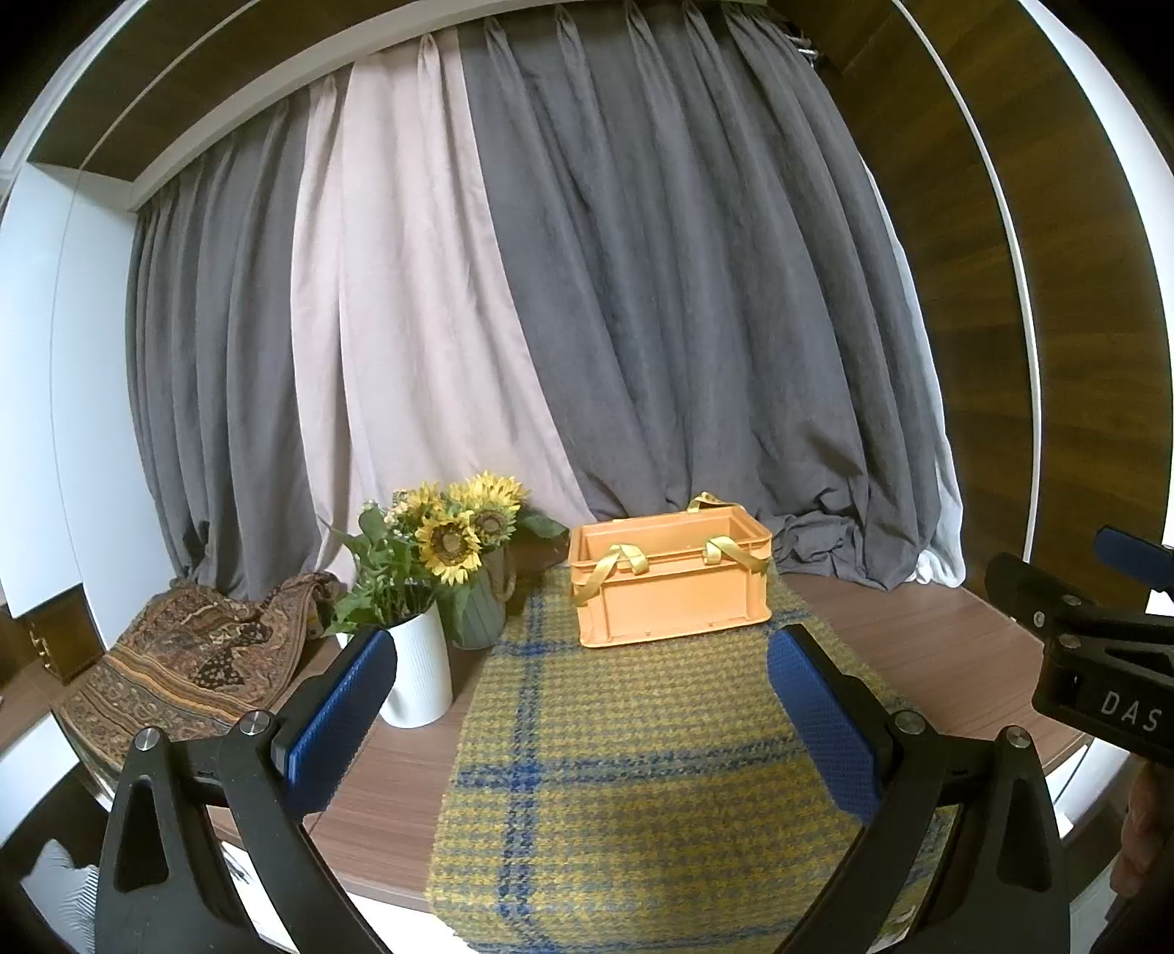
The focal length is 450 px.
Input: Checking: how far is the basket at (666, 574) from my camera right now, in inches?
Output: Somewhere near 24.0 in.
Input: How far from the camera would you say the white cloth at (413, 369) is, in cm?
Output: It's 72.2 cm away.
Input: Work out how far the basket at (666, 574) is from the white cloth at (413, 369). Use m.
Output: Roughly 0.536 m in a straight line.
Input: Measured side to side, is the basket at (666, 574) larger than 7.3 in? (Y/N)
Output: Y
